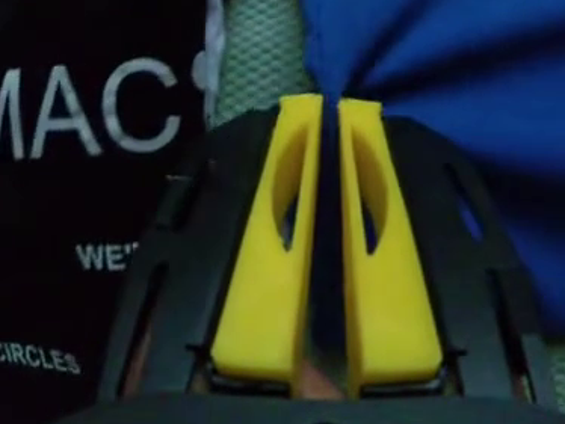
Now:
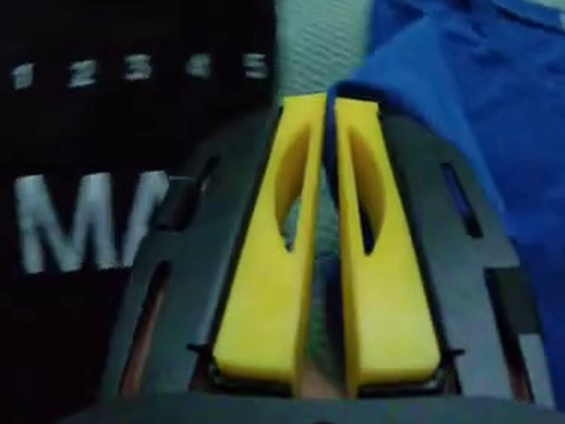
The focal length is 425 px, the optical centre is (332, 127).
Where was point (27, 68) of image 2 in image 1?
out of view
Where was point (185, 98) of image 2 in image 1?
out of view
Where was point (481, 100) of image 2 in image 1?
out of view
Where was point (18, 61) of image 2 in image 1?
out of view
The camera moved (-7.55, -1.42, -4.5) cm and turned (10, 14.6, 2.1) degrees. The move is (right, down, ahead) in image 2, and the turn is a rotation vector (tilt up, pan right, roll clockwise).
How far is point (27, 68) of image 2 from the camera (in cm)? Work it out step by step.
In image 1: out of view, so can't triangulate
Estimated depth ≈ 16.9 cm
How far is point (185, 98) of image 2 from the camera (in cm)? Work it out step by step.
In image 1: out of view, so can't triangulate
Estimated depth ≈ 19.3 cm
